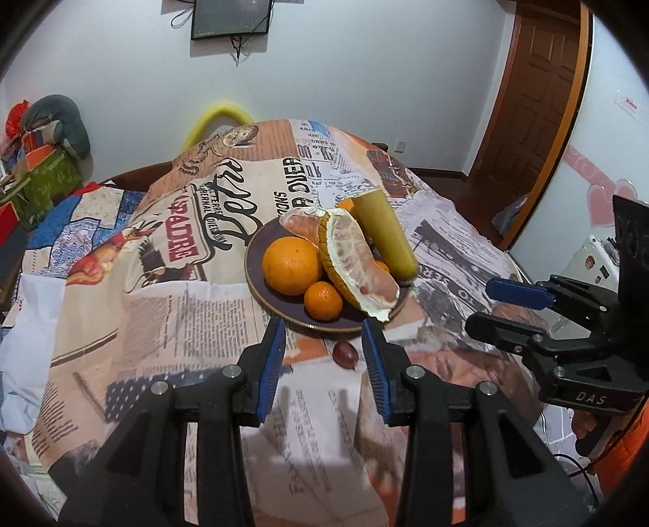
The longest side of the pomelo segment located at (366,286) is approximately 0.118 m.
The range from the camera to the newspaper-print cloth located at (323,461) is 0.141 m.
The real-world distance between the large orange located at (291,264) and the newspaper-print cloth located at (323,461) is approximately 0.176 m.
